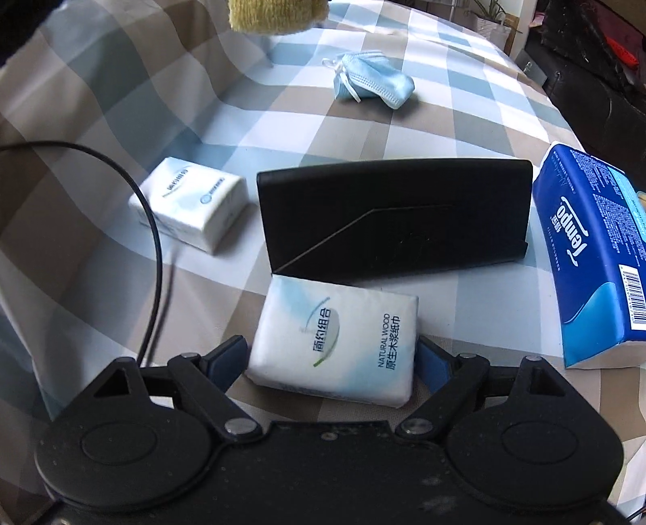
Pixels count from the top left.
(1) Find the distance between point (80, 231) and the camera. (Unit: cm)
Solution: About 15.1 centimetres.
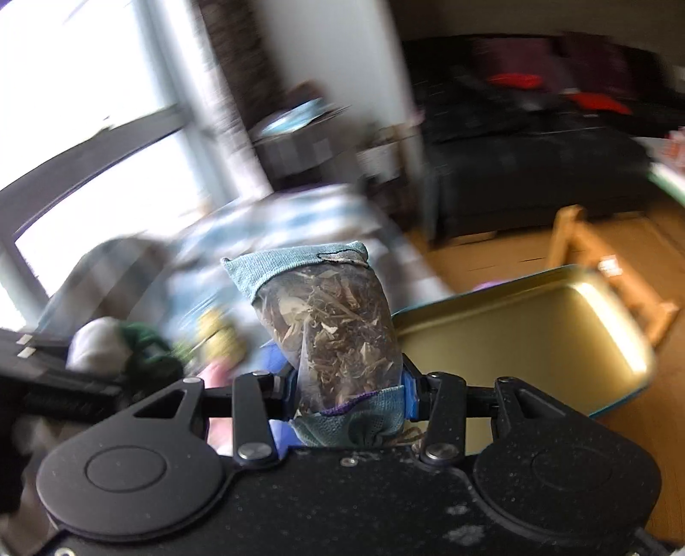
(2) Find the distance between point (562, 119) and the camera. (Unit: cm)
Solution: About 108.2 centimetres.
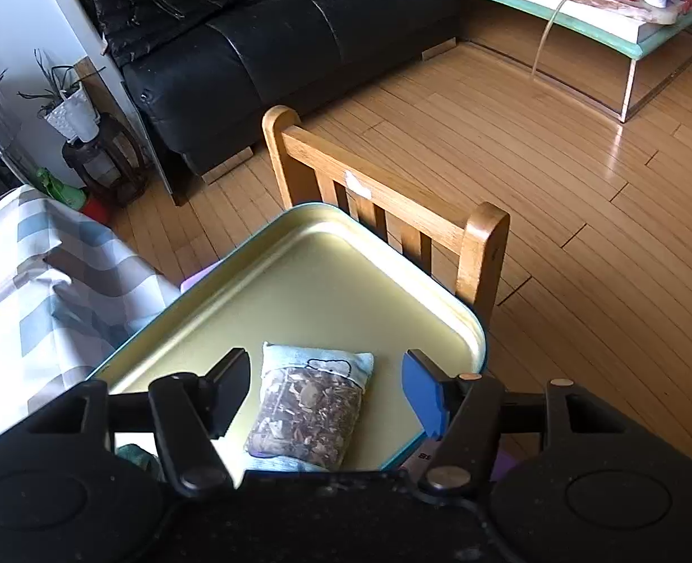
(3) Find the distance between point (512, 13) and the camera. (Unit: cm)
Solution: About 126.0 centimetres.
